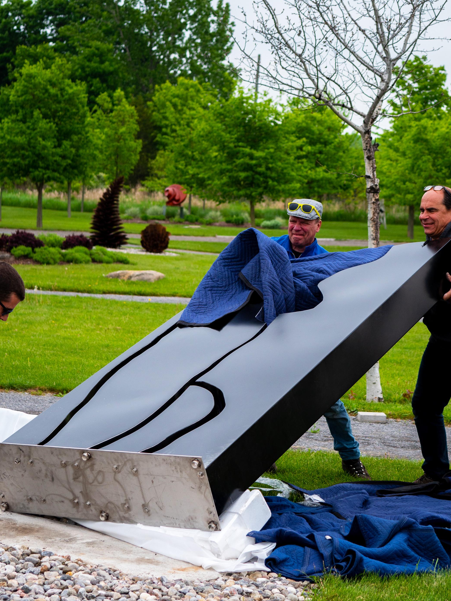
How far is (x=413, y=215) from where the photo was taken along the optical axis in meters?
44.3

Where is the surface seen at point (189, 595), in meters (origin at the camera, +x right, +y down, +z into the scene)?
(-0.17, 1.38, 3.73)

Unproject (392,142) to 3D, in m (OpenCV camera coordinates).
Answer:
(8.38, -7.91, 40.60)

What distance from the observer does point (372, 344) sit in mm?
5016

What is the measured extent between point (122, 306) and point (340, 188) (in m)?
33.0

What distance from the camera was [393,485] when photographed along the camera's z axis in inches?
231

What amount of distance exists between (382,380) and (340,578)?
720 centimetres

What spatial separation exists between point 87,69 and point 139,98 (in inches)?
192

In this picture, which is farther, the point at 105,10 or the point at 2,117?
the point at 105,10

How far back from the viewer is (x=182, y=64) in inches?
2918

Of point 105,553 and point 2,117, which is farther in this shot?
point 2,117

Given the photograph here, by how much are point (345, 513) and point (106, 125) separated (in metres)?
46.1

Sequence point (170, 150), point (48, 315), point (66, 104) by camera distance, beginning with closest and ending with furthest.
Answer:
point (48, 315), point (66, 104), point (170, 150)

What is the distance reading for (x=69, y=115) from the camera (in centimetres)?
3360

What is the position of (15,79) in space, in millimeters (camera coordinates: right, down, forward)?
(-15174, -16031, 58716)

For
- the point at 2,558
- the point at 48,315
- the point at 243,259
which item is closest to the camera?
the point at 2,558

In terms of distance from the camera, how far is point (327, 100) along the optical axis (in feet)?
30.0

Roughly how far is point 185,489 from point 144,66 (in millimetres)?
73795

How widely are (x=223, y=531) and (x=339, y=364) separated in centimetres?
119

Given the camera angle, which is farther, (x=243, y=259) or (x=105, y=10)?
(x=105, y=10)

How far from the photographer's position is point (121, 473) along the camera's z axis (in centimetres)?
425

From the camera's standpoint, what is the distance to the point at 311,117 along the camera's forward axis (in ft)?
150

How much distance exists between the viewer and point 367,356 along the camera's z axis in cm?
497
